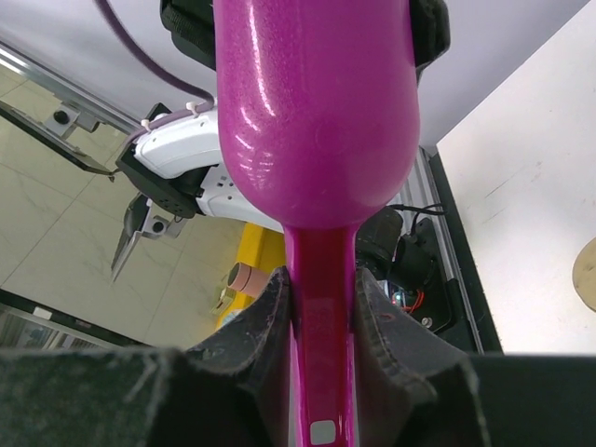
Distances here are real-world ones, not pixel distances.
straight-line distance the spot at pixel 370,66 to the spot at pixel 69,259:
314.8 centimeters.
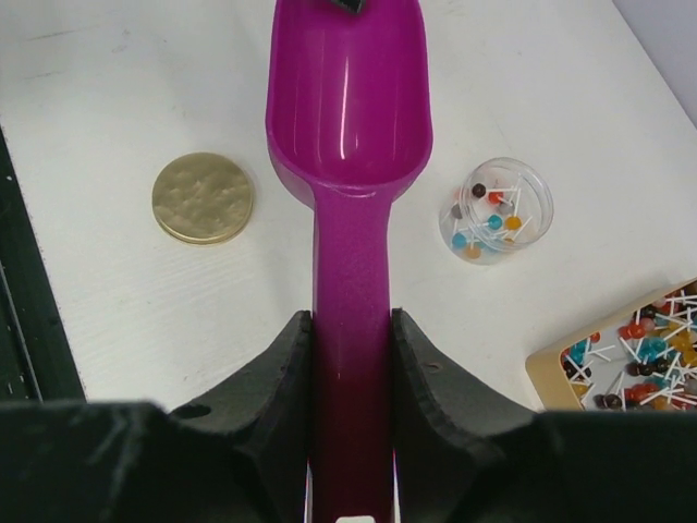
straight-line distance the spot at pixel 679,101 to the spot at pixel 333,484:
66.1 centimeters.
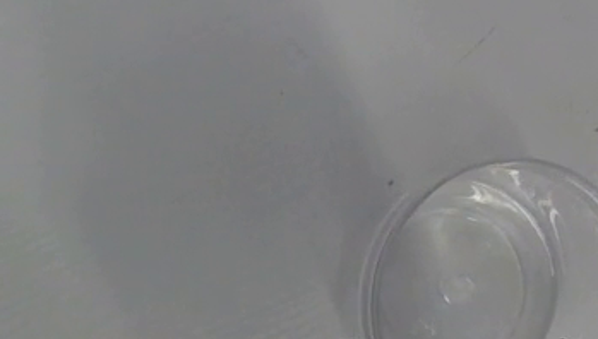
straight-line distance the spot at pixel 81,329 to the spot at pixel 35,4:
10.2 centimeters.
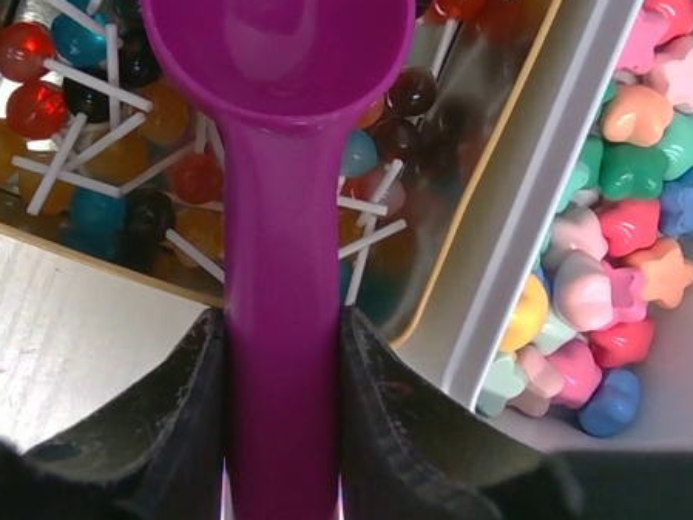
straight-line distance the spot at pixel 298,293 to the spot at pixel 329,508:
4.1 centimeters.
